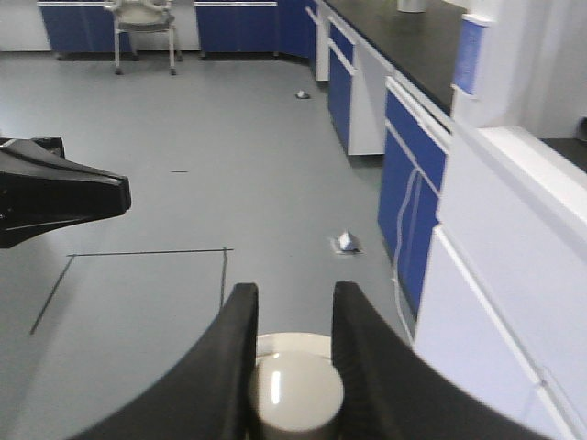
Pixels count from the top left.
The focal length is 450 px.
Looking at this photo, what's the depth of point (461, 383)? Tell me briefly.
Depth: 0.73 m.
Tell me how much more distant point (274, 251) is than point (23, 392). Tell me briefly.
0.53 m behind.
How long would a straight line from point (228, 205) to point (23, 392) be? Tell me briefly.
Best guess: 1.08 m.
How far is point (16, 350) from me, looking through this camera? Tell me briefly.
Depth: 1.39 m.
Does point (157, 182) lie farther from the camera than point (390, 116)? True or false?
true
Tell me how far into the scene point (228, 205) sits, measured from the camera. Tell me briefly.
About 2.10 m.
